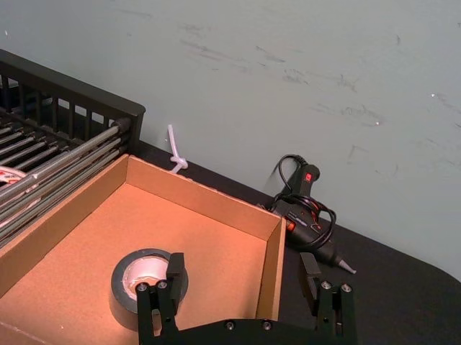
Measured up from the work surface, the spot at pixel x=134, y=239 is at 0.0 centimetres.
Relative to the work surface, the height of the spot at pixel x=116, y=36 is 13.0 centimetres.
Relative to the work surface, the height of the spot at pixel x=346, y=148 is 10.6 centimetres.
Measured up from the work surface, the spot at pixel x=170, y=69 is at 11.7 centimetres.
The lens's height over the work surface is 22.6 centimetres.
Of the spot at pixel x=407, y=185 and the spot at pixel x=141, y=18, the spot at pixel x=141, y=18 is higher.
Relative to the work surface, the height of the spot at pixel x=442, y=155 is 14.2 centimetres.
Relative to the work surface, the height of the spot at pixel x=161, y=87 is 8.9 centimetres.
